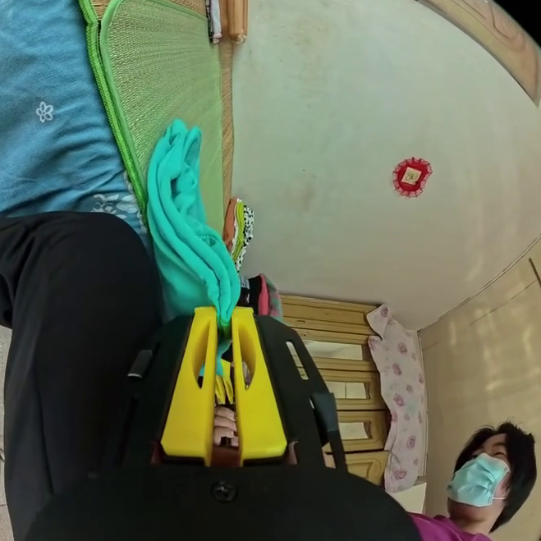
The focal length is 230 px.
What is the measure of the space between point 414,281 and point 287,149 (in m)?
1.906

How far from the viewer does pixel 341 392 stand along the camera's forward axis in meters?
2.024

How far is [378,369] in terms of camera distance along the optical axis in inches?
84.06

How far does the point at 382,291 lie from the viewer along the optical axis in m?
2.484

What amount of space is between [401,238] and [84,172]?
2.107 m

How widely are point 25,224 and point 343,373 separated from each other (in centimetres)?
248.1

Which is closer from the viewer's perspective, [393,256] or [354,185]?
[354,185]

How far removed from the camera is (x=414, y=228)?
5.704 ft

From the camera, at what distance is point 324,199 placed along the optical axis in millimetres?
1613

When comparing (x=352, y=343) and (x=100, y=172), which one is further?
(x=352, y=343)

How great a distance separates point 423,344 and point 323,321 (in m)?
2.060

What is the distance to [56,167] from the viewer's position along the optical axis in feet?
0.647

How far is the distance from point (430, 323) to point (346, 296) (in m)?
1.718

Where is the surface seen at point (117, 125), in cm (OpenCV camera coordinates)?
(-16.1, -17.9, 20.2)

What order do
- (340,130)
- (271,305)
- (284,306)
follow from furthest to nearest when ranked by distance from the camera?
(284,306), (271,305), (340,130)

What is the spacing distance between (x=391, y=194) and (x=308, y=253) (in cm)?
84.7

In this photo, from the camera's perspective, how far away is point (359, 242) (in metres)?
1.918

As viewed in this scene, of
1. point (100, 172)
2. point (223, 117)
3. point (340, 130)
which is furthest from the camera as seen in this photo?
point (340, 130)

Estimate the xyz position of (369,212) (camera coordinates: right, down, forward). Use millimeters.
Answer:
(748, -449, 1669)

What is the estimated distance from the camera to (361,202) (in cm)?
160.9

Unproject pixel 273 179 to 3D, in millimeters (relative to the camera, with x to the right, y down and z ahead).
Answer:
(37, -604, 1501)

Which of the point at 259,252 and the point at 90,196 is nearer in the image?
the point at 90,196

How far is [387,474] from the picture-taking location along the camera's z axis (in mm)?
1507
